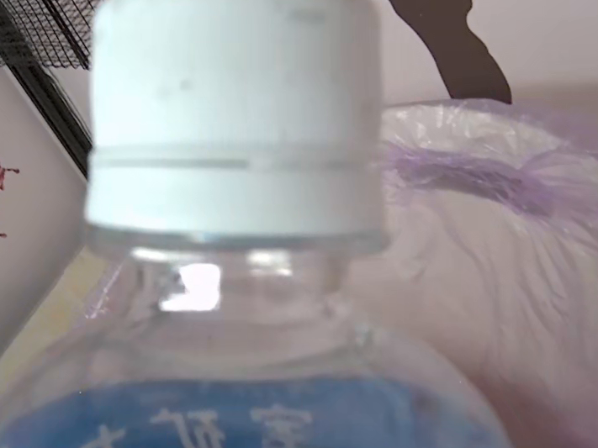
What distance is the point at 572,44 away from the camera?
19.31 inches

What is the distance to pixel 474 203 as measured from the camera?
0.343 m

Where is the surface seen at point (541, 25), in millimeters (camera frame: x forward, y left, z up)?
(490, -188, 146)

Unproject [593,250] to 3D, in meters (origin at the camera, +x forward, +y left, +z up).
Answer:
(0.278, -0.132, -0.013)

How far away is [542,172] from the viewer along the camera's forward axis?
292mm

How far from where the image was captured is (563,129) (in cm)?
27.9

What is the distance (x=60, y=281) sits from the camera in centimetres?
80.7

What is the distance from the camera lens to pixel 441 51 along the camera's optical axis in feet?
1.763

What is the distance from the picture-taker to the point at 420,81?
564 mm

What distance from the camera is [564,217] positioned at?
0.953ft

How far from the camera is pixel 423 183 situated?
35.1 centimetres

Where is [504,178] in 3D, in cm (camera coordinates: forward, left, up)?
(31.5, -10.5, 2.1)
